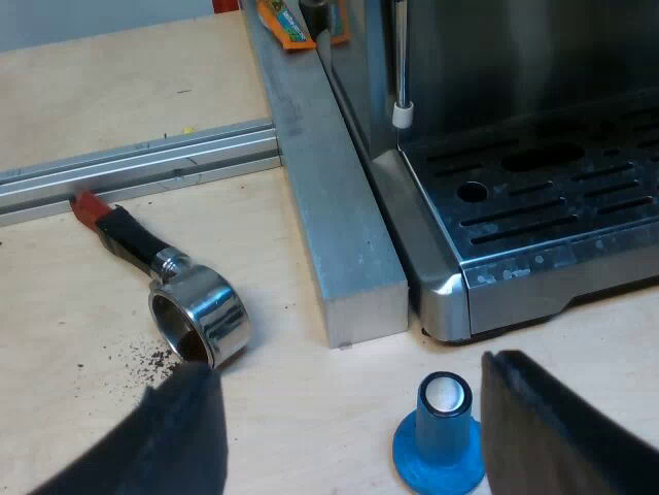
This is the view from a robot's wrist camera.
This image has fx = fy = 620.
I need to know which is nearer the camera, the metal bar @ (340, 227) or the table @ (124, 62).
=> The metal bar.
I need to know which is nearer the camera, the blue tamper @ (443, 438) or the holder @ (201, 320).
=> The blue tamper.
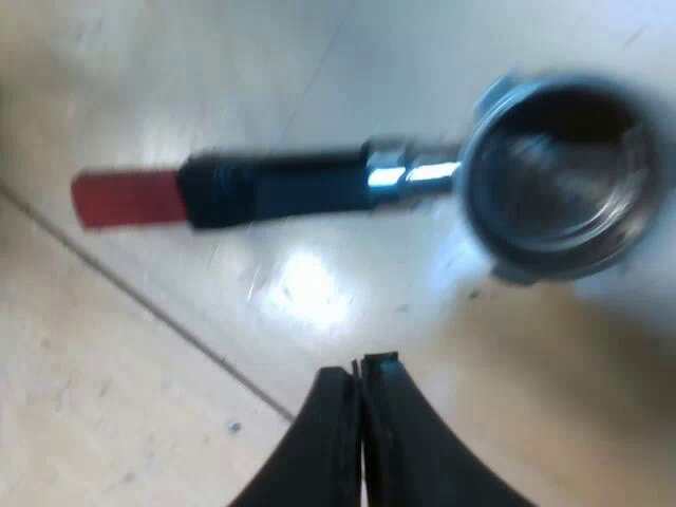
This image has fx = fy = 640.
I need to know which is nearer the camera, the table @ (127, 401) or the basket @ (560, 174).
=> The basket.
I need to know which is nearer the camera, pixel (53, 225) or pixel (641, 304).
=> Pixel (641, 304).
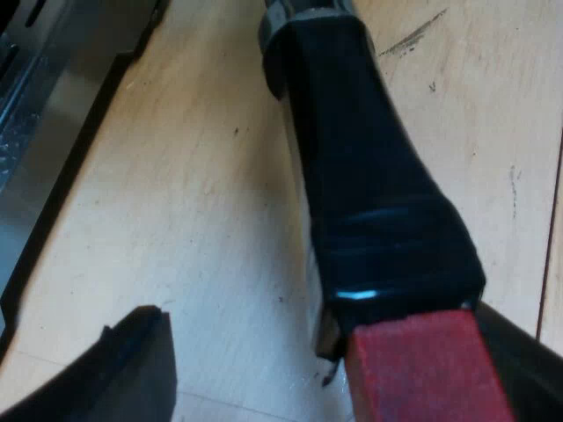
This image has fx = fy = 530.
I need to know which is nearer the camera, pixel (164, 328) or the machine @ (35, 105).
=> Pixel (164, 328).
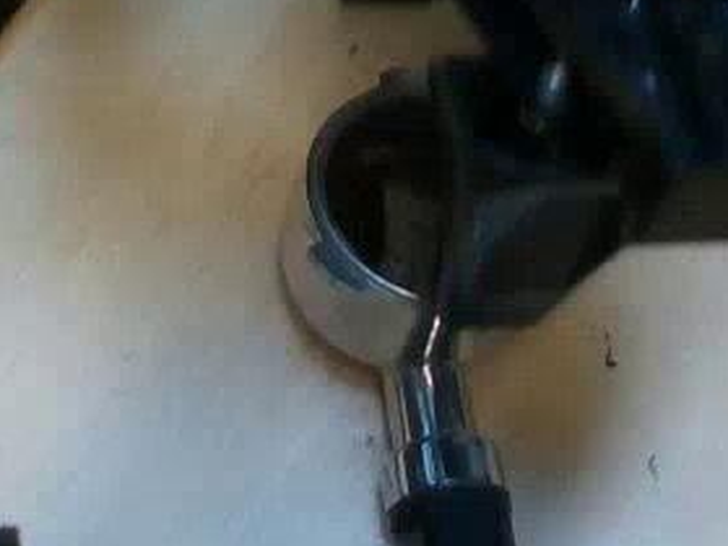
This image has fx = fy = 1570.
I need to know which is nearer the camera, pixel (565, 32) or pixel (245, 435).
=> Pixel (565, 32).
